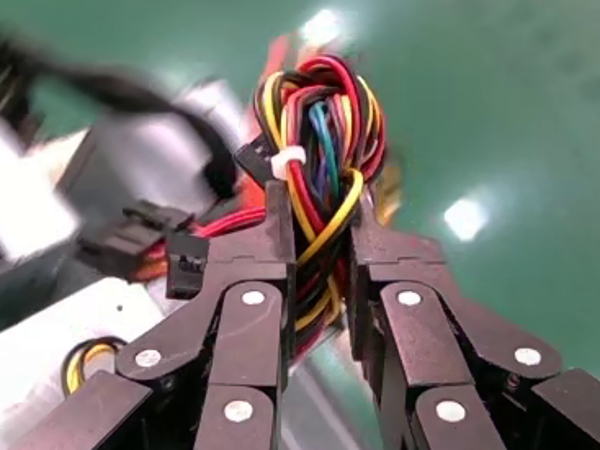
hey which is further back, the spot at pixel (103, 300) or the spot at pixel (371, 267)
the spot at pixel (103, 300)

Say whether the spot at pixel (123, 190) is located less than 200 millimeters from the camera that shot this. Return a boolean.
false

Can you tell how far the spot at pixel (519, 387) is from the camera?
100 millimeters

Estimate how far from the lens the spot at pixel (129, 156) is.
342 millimeters

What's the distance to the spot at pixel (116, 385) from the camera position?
94 millimeters

